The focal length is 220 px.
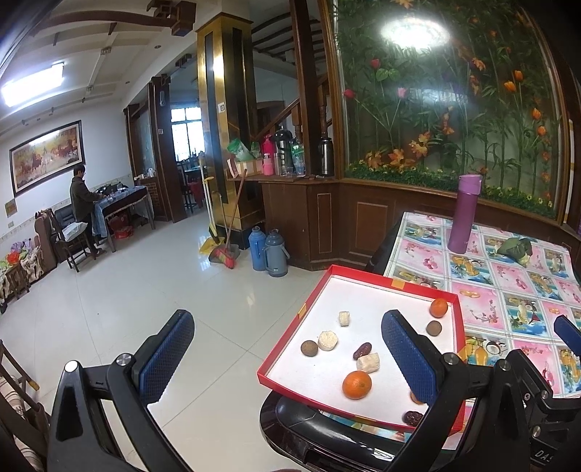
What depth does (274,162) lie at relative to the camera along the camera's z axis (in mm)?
1794

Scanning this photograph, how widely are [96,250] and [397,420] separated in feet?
12.447

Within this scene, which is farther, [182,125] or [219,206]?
[182,125]

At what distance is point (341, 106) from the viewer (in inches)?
52.93

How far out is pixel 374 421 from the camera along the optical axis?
0.168m

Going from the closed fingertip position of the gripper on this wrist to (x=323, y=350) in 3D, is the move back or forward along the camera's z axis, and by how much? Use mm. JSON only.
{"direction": "forward", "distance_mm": 157}

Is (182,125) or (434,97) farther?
(182,125)

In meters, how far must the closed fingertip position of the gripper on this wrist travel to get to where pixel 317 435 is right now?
0.191

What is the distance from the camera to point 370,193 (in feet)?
4.789

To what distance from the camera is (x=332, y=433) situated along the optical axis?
7.24 inches

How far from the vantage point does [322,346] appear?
286mm

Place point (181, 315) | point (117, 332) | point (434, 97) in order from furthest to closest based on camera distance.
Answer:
point (117, 332) > point (434, 97) > point (181, 315)

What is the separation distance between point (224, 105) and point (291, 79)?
11.546 feet

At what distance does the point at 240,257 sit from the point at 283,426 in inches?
79.98

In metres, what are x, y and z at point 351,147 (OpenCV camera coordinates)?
(0.465, -0.721, 1.482)

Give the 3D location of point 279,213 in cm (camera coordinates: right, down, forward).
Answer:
(-6.7, -26.2, 179.5)

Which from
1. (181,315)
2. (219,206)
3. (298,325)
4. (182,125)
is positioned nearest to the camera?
(181,315)

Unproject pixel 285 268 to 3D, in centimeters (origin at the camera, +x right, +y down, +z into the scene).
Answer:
(-2.3, 18.3, 182.7)

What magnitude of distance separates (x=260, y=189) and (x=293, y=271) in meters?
0.940

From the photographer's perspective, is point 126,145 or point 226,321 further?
point 126,145

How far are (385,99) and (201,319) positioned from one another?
1981 millimetres

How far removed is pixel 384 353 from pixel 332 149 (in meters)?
1.571

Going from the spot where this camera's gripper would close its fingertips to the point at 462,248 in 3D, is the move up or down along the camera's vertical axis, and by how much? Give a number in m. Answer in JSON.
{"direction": "up", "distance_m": 0.027}

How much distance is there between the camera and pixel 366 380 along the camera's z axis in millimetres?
213

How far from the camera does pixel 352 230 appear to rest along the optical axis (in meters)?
1.672

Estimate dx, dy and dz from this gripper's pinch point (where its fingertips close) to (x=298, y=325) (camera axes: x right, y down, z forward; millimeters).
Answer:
(16, 87, 196)

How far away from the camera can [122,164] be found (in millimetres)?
3535
